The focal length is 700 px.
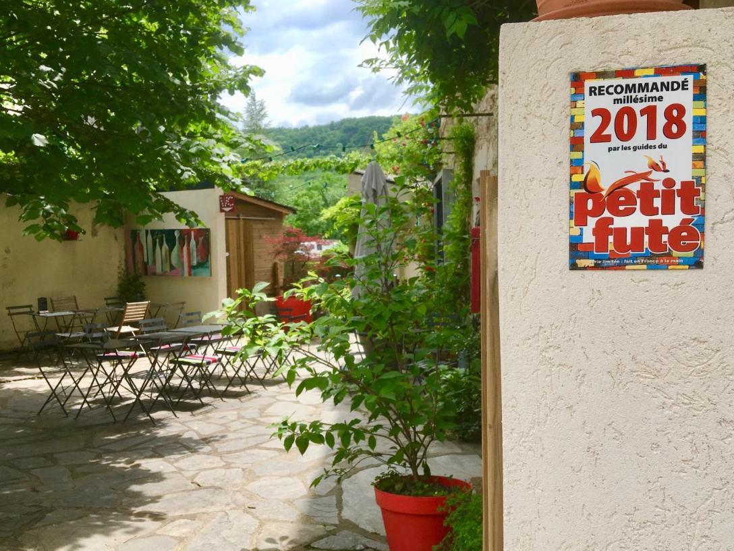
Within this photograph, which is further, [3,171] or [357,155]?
[357,155]

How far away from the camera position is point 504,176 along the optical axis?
6.16ft

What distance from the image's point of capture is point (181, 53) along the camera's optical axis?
21.1 ft

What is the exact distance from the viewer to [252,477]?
18.3 feet

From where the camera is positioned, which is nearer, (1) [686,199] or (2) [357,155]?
(1) [686,199]

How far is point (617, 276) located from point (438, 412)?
201 centimetres

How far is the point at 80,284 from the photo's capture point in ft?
46.1

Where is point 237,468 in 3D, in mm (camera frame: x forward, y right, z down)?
(5787, -1078, 1598)

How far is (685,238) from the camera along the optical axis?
1.78m

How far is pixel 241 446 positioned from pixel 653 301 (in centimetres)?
522

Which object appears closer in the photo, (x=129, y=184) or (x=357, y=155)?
(x=129, y=184)

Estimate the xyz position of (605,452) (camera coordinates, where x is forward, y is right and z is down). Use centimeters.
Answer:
(183, 62, 46)

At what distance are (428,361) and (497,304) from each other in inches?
100.0

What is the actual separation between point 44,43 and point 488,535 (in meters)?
5.17

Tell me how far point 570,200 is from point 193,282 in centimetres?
1331

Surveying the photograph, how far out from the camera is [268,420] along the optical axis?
7.41 metres

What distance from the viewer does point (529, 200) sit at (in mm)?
1856

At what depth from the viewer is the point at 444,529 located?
3.60m

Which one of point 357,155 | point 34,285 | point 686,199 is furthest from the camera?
point 357,155

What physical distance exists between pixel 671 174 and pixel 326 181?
32.6 m

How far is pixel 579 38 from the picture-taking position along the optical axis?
1.83 meters

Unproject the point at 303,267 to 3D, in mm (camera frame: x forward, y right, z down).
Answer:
(16229, -1476, -178)

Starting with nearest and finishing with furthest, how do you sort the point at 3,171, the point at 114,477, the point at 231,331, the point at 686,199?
the point at 686,199 → the point at 231,331 → the point at 114,477 → the point at 3,171
